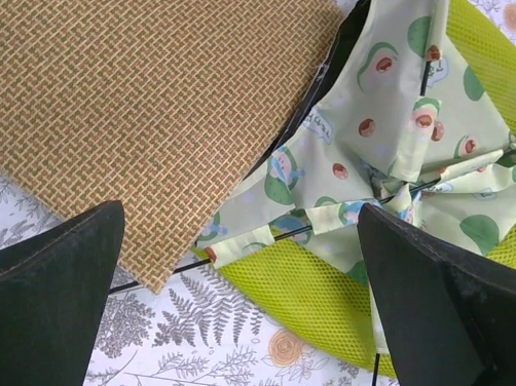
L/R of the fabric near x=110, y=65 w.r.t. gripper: Left.
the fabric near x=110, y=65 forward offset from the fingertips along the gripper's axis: 19.2 centimetres.
